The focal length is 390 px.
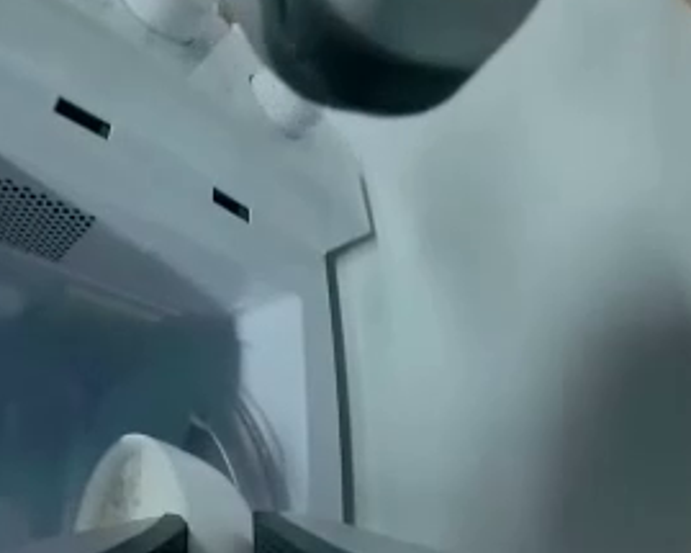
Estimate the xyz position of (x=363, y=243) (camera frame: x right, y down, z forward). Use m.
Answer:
(0.012, -0.022, 0.268)

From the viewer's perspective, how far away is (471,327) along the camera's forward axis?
8.18 inches

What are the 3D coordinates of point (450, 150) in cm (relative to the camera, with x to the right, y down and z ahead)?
(7.0, -8.1, 25.8)

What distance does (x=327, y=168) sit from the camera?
0.747ft

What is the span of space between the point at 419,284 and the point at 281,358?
0.301ft

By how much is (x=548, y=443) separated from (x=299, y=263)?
15.4 centimetres

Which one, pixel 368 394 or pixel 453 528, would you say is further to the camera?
pixel 368 394

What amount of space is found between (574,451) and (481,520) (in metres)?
0.051

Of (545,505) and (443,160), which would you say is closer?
(545,505)

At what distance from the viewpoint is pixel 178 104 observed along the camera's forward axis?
149 millimetres

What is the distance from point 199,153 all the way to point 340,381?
0.497ft

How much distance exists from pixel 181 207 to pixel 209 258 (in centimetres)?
2.7

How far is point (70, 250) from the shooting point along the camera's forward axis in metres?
0.140

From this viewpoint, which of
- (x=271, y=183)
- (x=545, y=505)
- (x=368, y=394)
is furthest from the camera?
(x=368, y=394)

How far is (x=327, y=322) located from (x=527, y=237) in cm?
11.8

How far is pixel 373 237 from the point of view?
265 mm

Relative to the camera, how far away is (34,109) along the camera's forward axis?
10.6 cm

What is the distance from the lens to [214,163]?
6.88 inches

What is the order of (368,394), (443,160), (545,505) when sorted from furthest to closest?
(443,160) → (368,394) → (545,505)

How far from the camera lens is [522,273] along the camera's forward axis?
204 mm

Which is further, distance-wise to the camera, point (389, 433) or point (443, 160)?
point (443, 160)

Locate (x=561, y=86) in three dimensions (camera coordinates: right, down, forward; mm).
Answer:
(136, -116, 231)

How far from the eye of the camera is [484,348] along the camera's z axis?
0.200m
